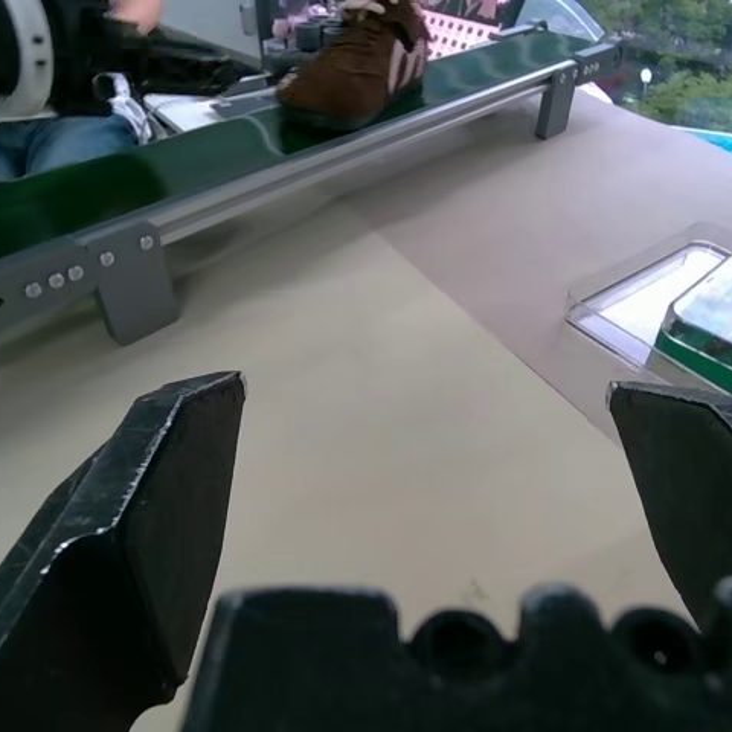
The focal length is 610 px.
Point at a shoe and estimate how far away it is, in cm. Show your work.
Location: (353, 63)
Endpoints: (327, 44), (402, 103)
Apparent size = √((402 − 327)² + (103 − 44)²) = 95 px
Actual size ≈ 6.6 cm
Depth = focal length × actual size ÷ apparent size = 610 × 6.6 ÷ 95 = 42.4 cm
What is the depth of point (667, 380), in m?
0.34
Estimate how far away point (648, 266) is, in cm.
43.7
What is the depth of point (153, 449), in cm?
6.7
